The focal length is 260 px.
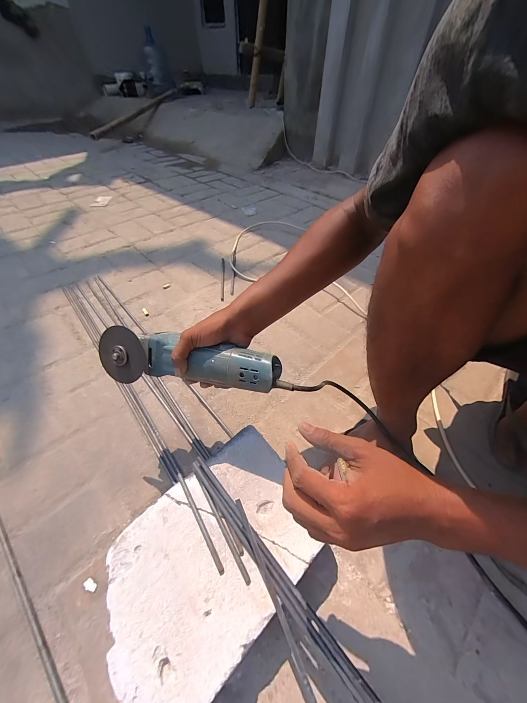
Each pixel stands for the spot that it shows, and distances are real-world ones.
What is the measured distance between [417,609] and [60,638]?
472mm

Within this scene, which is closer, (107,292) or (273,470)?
(273,470)

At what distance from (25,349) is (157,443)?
0.467 m

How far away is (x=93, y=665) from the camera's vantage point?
320mm

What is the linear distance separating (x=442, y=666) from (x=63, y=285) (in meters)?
1.184

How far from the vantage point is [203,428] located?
1.727 ft

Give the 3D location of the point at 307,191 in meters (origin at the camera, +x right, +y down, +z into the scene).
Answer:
(0.252, -0.916, 1.508)

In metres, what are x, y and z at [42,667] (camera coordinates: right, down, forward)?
(-0.270, 0.385, 0.320)

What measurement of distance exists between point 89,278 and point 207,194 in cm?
88.0

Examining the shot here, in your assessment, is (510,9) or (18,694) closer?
(510,9)

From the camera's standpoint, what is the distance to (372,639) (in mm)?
342

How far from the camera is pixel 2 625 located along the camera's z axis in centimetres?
34.3

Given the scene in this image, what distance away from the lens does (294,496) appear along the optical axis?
24.2cm

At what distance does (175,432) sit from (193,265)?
632 millimetres

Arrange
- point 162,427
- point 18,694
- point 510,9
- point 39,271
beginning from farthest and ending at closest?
point 39,271, point 162,427, point 18,694, point 510,9

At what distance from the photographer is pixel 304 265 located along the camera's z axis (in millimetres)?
373

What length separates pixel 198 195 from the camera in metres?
1.418

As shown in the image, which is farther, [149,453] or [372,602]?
[149,453]

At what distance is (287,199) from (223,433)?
1321 mm

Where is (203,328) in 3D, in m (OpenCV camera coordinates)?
(-0.082, -0.032, 0.363)

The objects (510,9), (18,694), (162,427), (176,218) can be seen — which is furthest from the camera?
(176,218)

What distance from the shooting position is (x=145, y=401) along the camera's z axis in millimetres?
572

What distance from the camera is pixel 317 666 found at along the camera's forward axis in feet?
1.075
